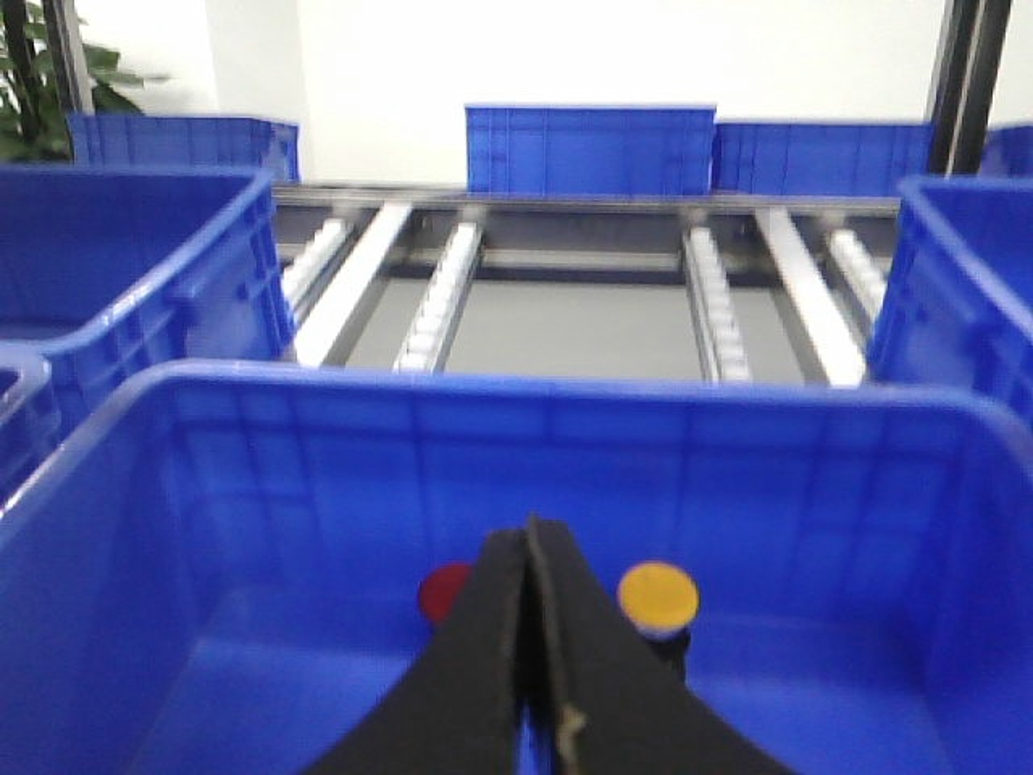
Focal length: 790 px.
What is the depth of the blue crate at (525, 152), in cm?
137.4
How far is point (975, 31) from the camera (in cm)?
162.2
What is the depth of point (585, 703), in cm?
7.1
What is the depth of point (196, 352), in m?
0.56
